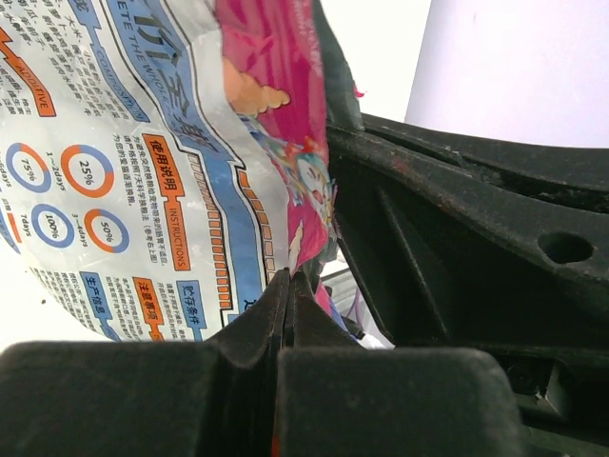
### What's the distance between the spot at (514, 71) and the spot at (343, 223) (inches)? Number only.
26.1

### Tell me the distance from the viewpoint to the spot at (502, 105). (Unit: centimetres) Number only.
64.5

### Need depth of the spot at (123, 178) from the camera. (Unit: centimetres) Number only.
16.7

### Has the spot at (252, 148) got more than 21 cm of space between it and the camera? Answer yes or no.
no

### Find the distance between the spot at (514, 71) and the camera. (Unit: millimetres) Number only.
626

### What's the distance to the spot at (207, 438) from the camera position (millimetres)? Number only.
37

